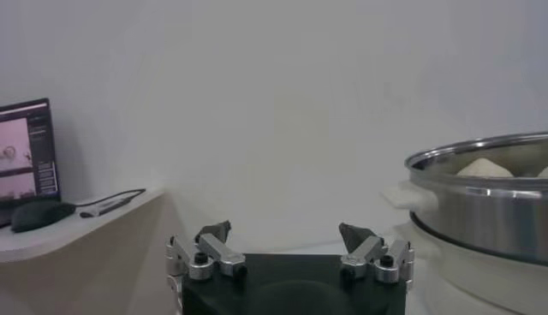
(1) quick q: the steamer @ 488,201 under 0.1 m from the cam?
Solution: No
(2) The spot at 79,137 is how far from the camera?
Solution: Approx. 0.730 m
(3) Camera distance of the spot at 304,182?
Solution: Approx. 0.677 m
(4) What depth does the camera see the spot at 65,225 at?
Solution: Approx. 0.455 m
